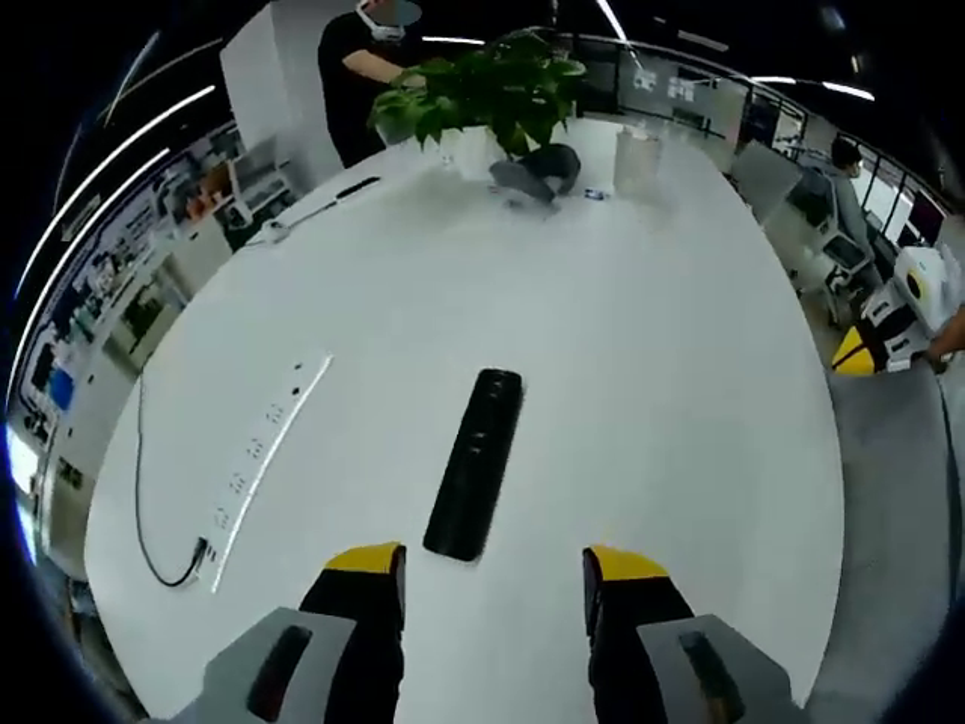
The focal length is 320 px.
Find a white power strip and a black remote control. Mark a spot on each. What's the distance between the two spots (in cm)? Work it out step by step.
White power strip: pixel (260, 460), depth ~ 24.5 cm
Black remote control: pixel (475, 463), depth ~ 22.3 cm
Offset across the image ~ 22.1 cm
Depth offset = 24.5 - 22.3 = 2.2 cm
Straight-line distance = sqrt(offset across the image**2 + depth offset**2) = sqrt(22.1**2 + 2.2**2) = 22.2 cm
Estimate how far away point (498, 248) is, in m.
0.388
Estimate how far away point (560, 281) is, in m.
0.342
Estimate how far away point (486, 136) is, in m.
0.411
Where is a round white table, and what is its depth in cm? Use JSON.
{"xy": [634, 347], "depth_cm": 28.5}
